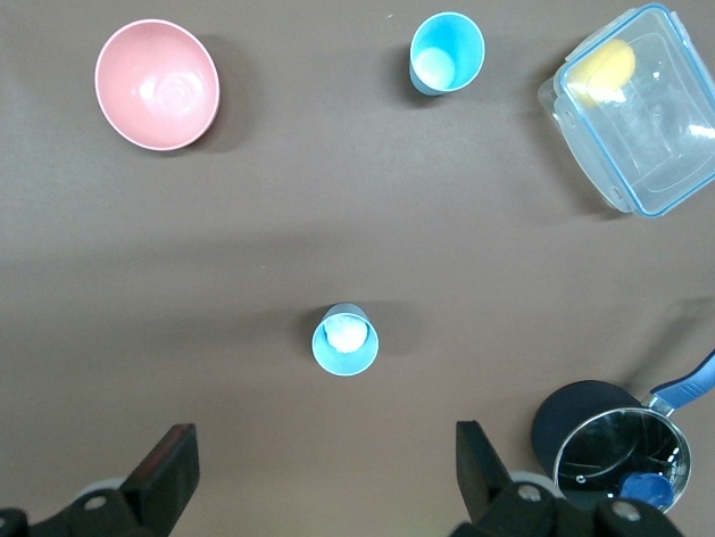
**Question:** Pixel x=21, y=303 to pixel x=147, y=163, how far?
[a] 26.0 centimetres
[b] 18.1 centimetres
**Answer:** [a]

**Question:** Pixel x=456, y=65 to pixel x=431, y=432, how far?
[a] 22.8 centimetres
[b] 10.7 centimetres
[c] 48.9 centimetres
**Answer:** [c]

**Question:** Pixel x=339, y=331 to pixel x=201, y=139, how far?
[a] 15.7 centimetres
[b] 29.8 centimetres
**Answer:** [b]

**Question:** Find the depth of pixel x=431, y=432.
[a] 62.6 centimetres
[b] 35.5 centimetres
**Answer:** [a]

**Question:** Does the gap between the lens and pixel x=21, y=303 exceed 100 centimetres?
[a] Yes
[b] No
**Answer:** [b]

